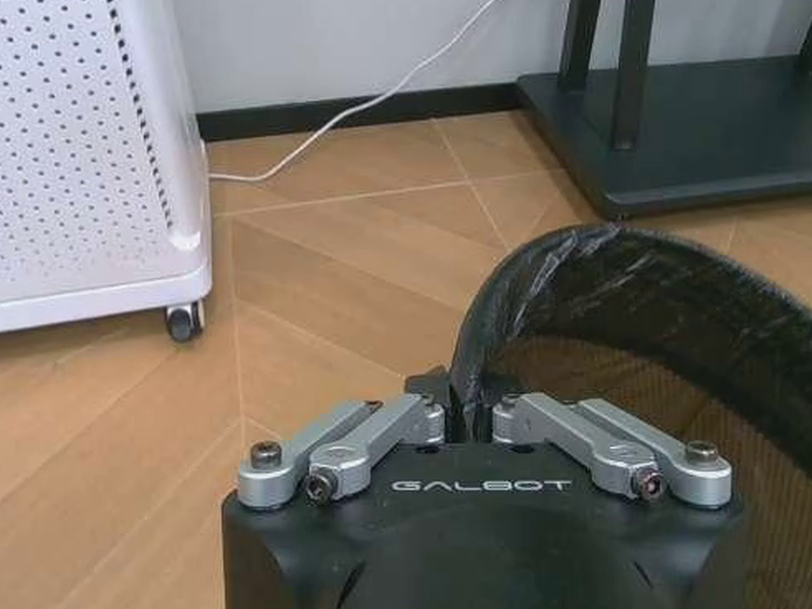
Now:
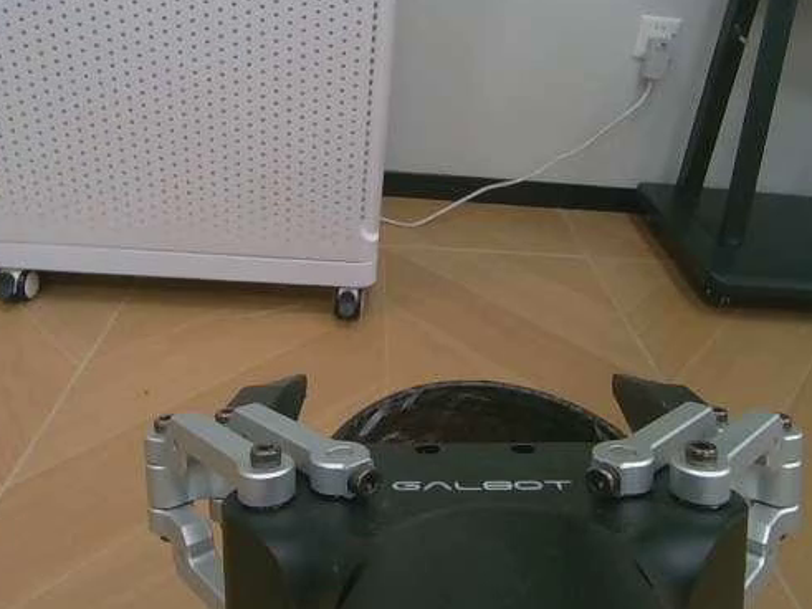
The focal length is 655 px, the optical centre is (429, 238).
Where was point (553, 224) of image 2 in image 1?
[427, 142]
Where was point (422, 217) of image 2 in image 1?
[272, 165]
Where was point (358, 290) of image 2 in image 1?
[191, 304]
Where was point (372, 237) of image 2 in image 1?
[192, 242]
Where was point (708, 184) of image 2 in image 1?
[594, 66]
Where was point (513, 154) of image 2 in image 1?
[369, 66]
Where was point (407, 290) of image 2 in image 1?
[261, 275]
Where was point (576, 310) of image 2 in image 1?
[460, 260]
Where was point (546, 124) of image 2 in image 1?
[401, 26]
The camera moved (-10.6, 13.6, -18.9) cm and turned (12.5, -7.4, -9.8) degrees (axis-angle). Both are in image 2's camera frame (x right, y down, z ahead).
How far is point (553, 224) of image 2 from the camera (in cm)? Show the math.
Match in image 1: (427, 142)
Lens distortion: small
With the camera's turn undone = (427, 142) rotated by (-12.5, 7.4, 9.8) degrees = (516, 293)
Shift in y = 293 - 224 = 69 px
Pixels from centre = 293 - 238 = 55 px
Depth = (focal length * move down - pixels from centre * move ahead) / shift = (655 * 13.6 - 55 * (-18.9)) / 69 = (8908 - (-1039.5)) / 69 = 9947.5 / 69 = 144.2 cm
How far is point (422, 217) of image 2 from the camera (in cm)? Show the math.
Match in image 1: (272, 165)
Lens distortion: small
With the camera's turn undone = (272, 165) rotated by (-12.5, 7.4, 9.8) degrees = (362, 290)
Shift in y = 290 - 217 = 73 px
Pixels from centre = 290 - 238 = 52 px
Depth = (focal length * move down - pixels from centre * move ahead) / shift = (655 * 13.6 - 52 * (-18.9)) / 73 = (8908 - (-982.8)) / 73 = 9890.8 / 73 = 135.5 cm
